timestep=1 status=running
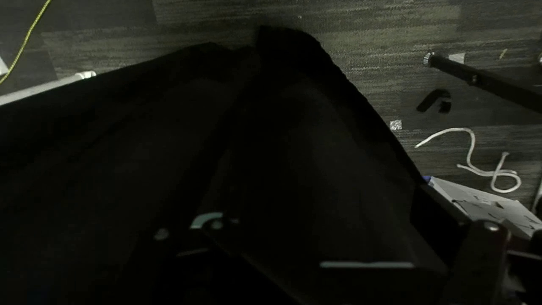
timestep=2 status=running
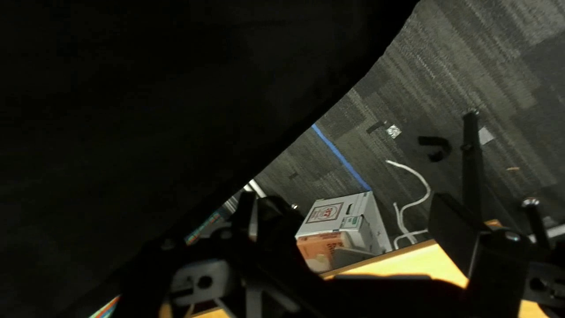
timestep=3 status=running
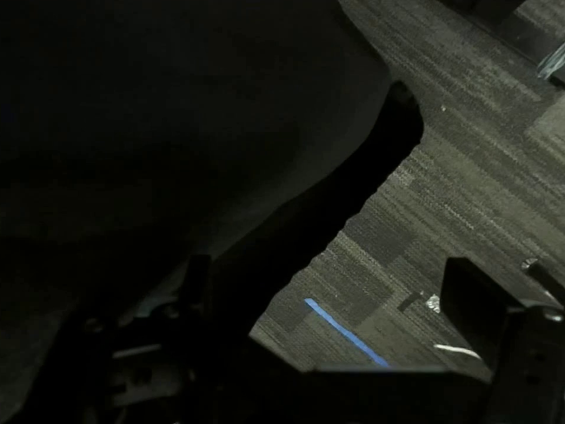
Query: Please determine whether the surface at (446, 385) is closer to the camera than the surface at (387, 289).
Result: yes
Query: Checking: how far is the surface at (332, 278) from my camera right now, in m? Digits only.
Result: 1.58
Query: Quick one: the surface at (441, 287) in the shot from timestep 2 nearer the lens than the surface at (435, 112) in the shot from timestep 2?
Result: yes
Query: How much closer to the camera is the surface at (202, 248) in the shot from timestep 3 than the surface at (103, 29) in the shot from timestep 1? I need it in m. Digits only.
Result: 1.14
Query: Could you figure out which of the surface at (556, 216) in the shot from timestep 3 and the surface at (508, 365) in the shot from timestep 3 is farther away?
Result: surface at (556, 216) in the shot from timestep 3
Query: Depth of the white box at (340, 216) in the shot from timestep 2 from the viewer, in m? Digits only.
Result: 1.58
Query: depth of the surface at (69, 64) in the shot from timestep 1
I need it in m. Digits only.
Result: 1.39
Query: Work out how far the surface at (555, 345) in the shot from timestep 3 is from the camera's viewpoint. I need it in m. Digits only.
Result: 0.10
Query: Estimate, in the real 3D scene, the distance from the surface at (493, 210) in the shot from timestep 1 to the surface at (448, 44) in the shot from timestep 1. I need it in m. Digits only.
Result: 0.74
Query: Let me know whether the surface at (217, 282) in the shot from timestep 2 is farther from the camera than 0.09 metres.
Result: yes
